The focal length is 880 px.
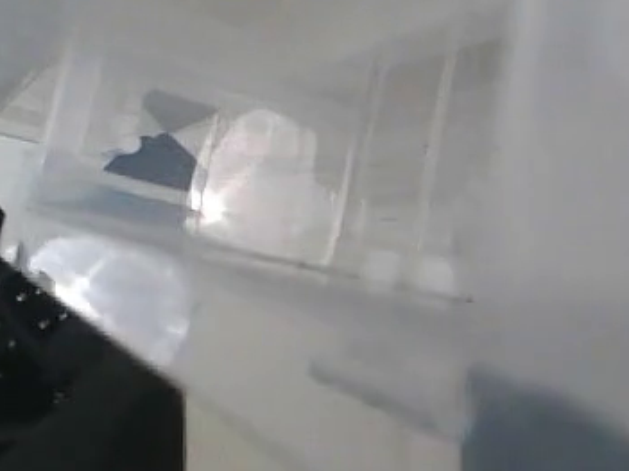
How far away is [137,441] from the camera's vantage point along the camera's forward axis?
95mm

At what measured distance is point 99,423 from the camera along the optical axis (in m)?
0.091

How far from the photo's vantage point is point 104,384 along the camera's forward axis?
10.0 centimetres

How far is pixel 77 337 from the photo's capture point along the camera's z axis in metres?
0.293

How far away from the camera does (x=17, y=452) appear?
0.285ft

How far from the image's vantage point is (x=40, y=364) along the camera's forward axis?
28.6 centimetres

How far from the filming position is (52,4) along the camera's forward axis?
0.165m

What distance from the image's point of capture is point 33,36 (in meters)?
0.187
